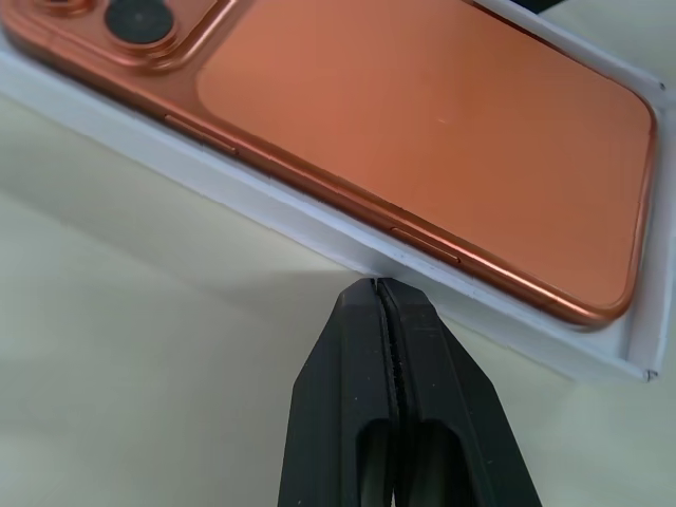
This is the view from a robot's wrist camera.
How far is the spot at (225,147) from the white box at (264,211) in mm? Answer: 17
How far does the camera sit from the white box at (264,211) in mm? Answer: 95
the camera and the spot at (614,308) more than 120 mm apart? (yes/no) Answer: No.
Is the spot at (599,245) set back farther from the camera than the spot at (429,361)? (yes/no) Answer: Yes.
